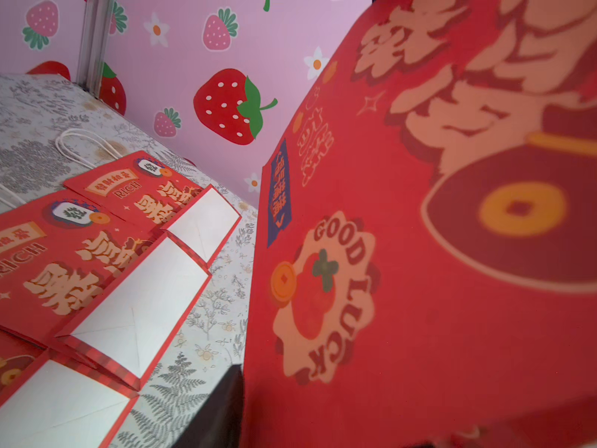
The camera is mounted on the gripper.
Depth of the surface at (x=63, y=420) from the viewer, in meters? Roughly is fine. approximately 0.25 meters
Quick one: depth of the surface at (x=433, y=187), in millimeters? approximately 71 millimeters
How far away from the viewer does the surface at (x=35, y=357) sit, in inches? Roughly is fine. approximately 11 inches
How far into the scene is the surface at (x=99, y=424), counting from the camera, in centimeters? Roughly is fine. approximately 26 centimeters
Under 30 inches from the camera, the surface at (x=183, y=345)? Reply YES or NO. YES
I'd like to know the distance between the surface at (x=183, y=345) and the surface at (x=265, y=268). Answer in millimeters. approximately 314 millimeters
